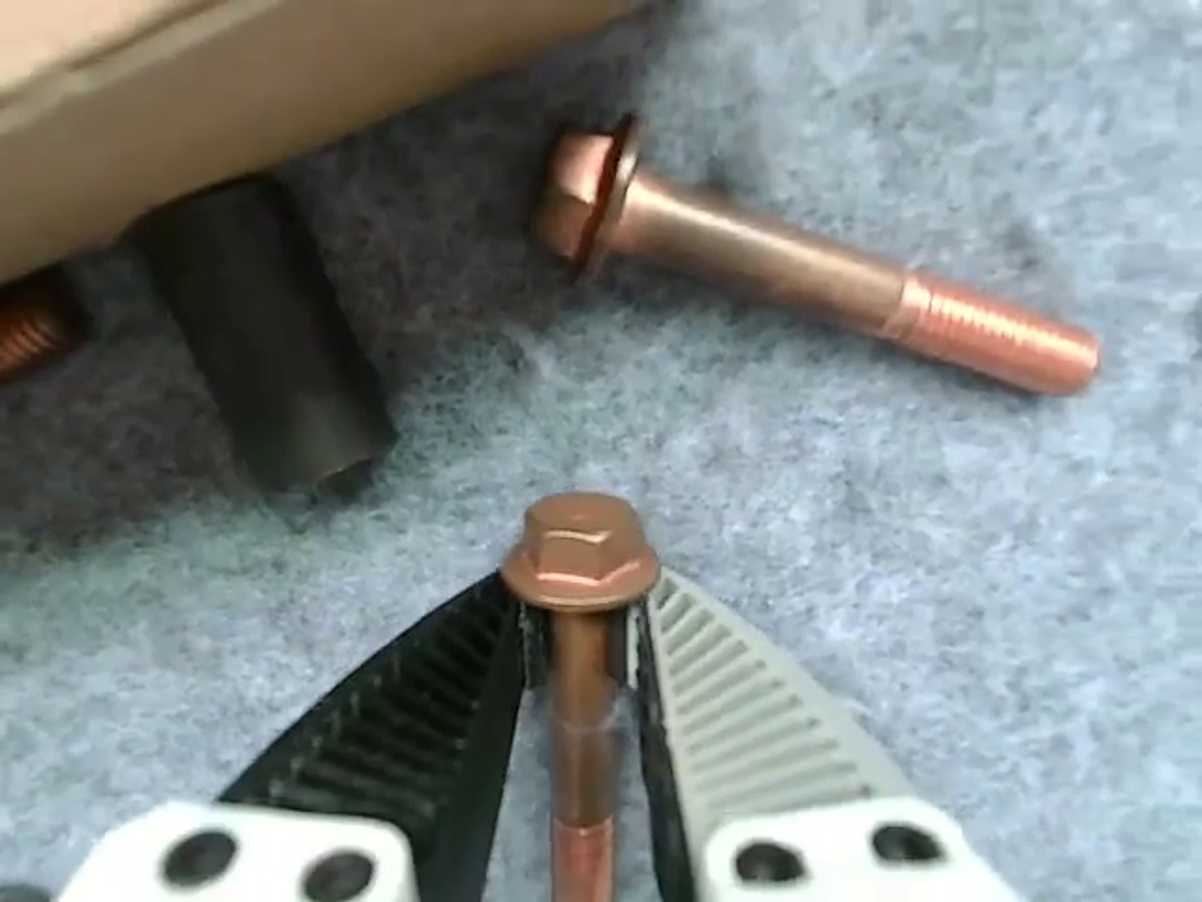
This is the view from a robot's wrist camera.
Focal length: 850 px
If I poke the loose bolt near column 808, row 264 on its left side, will it slide toward the centre of the photo?
no
Rotate the picture 90 degrees clockwise. Does the loose bolt near column 808, row 264 end up above or below the copper bolt near column 581, row 562?
below
